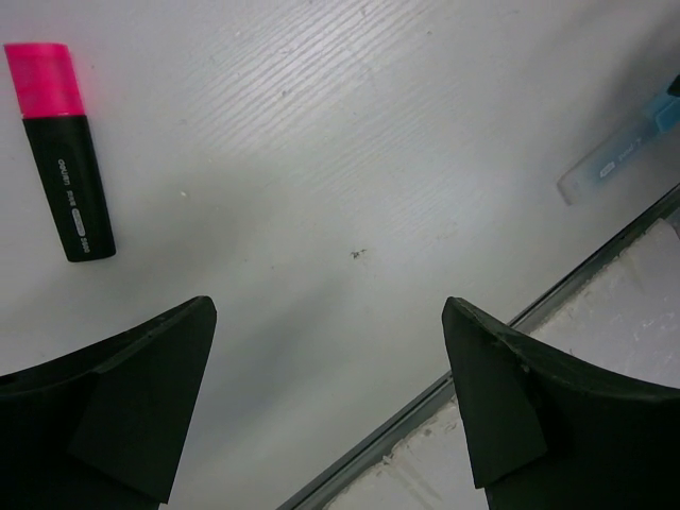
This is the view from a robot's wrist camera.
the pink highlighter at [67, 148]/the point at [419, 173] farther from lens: The point at [419, 173]
